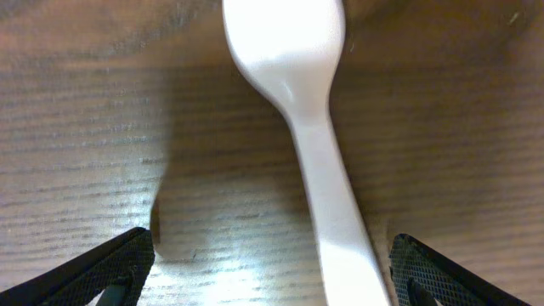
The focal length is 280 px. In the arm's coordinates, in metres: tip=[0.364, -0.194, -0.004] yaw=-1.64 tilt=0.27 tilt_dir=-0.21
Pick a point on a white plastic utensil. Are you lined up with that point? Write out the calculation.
White plastic utensil: pixel (284, 32)
Where the gripper would land: (268, 241)
Error right in the image ~ 0.005 m
Error up in the image ~ 0.073 m
Image right, in the arm's axes = (cos(yaw), sin(yaw)) = (cos(-1.64), sin(-1.64)) = (-0.069, -0.998)
Image up, in the arm's axes = (-sin(yaw), cos(yaw)) = (0.998, -0.069)
Move = error right * image right + error up * image up = 0.005 * (-0.069, -0.998) + 0.073 * (0.998, -0.069) = (0.073, -0.010) m
Goal = tip + move = (0.364, -0.194) + (0.073, -0.010) = (0.437, -0.204) m
Distance to move = sqrt(0.073**2 + (-0.010)**2) = 0.074 m
Lined up (within 0.02 m)? 0.074 >= 0.02, so no
